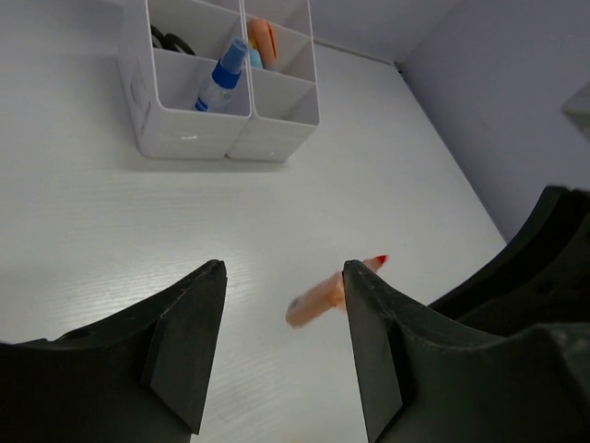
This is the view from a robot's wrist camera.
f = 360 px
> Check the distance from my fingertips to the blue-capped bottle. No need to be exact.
9 inches from the fingertips.
